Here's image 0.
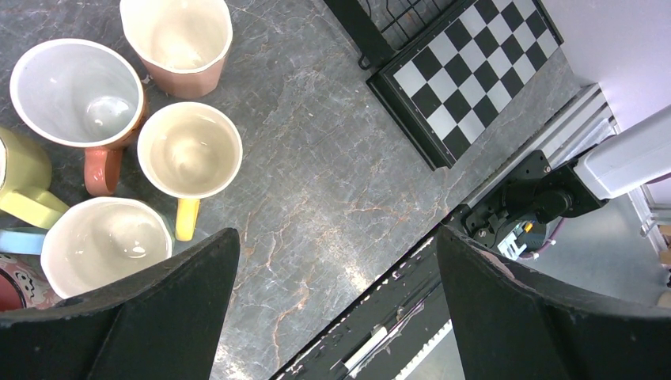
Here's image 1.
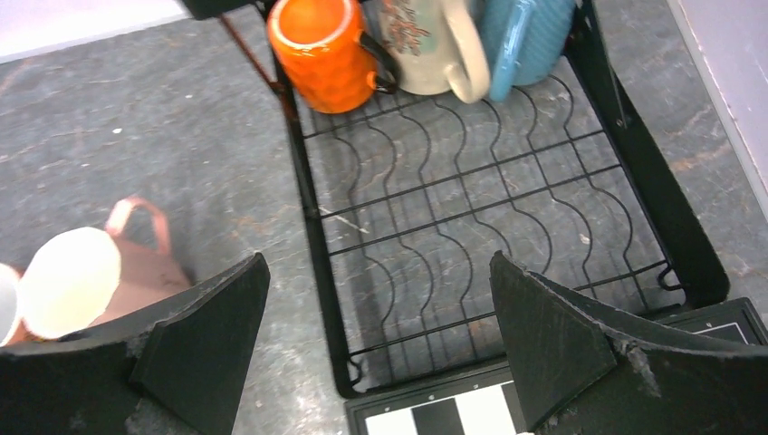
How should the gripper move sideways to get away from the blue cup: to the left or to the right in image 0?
Right.
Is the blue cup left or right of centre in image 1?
Right.
